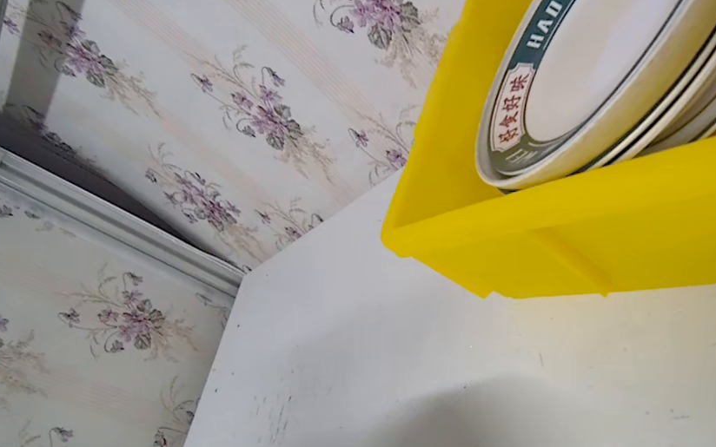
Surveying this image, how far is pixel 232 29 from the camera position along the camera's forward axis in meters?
0.639

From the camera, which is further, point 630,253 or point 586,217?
point 630,253

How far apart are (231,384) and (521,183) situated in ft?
1.880

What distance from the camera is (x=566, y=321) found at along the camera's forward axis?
32.3 centimetres

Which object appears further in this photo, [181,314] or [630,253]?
[181,314]

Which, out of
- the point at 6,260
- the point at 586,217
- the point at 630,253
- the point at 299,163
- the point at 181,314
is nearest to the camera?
the point at 586,217

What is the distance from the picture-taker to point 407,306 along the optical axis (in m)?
0.482

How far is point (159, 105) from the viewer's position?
76.7 cm

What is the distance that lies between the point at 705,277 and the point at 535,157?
9.8 centimetres

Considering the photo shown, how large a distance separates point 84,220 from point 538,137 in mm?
739

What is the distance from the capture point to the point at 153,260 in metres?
0.933

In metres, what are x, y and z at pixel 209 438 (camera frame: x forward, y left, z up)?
(0.729, 0.176, -0.251)

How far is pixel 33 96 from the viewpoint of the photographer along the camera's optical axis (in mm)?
847

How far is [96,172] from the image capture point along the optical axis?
934 mm

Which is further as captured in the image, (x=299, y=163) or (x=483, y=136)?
(x=299, y=163)

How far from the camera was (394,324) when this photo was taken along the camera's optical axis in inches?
19.14

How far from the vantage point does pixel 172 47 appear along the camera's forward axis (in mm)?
687

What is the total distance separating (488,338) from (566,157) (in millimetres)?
160

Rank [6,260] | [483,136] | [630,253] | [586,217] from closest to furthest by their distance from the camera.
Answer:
[586,217], [630,253], [483,136], [6,260]

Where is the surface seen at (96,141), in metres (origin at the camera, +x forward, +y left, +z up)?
(0.872, 0.342, 0.097)

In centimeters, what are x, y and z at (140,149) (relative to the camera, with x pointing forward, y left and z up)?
(85.3, 28.1, 8.5)

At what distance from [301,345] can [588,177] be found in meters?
0.460

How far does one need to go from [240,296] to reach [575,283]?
0.670 m
